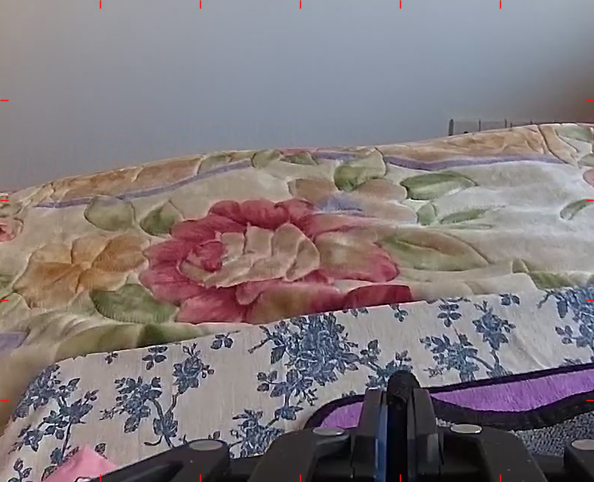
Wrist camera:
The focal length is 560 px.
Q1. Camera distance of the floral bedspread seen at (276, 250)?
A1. approx. 23.1 inches

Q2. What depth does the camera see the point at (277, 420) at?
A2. approx. 13.1 inches

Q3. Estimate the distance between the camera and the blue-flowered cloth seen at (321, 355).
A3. approx. 15.4 inches

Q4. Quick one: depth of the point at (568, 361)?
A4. approx. 14.0 inches

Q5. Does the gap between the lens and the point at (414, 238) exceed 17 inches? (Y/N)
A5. Y

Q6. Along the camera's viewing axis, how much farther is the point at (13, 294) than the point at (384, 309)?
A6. approx. 4.7 inches

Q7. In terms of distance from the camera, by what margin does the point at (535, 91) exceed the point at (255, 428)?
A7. approx. 46.9 inches

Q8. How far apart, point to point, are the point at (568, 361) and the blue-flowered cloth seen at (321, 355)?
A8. approx. 7.0 inches

